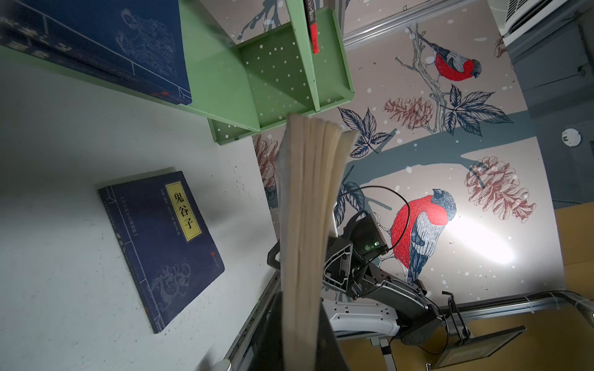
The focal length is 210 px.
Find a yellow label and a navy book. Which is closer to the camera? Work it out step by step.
Yellow label: pixel (188, 223), depth: about 34.8 cm
Navy book: pixel (174, 262), depth: about 30.7 cm
Comparison: 30.7 < 34.8
Answer: navy book
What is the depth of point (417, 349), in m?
0.782
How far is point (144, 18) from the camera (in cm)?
17.2
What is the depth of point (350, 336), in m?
0.656
